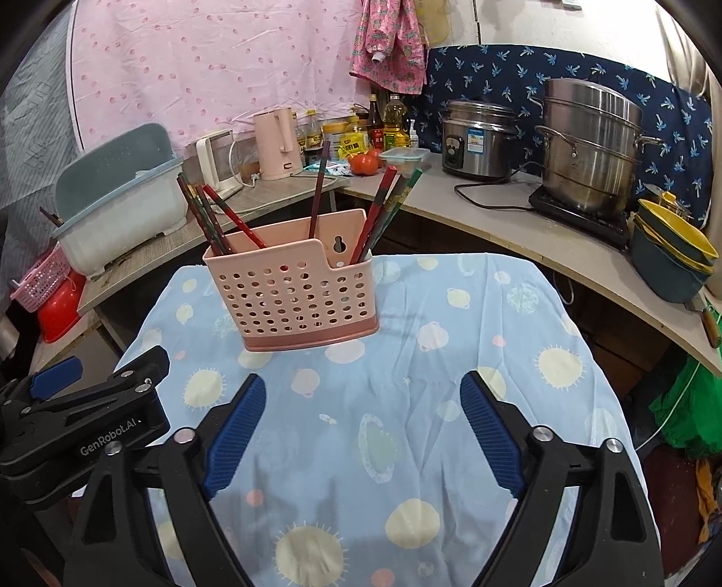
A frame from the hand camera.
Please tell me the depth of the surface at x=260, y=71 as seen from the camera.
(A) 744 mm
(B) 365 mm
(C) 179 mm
A
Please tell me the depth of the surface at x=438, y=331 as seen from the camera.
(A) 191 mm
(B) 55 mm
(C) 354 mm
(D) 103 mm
C
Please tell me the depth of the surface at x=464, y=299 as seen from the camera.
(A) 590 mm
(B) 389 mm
B
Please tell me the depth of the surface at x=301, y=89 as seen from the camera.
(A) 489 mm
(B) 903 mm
B
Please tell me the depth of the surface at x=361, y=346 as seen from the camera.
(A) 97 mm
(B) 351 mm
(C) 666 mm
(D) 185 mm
B
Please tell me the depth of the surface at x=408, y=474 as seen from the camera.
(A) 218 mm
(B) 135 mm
A
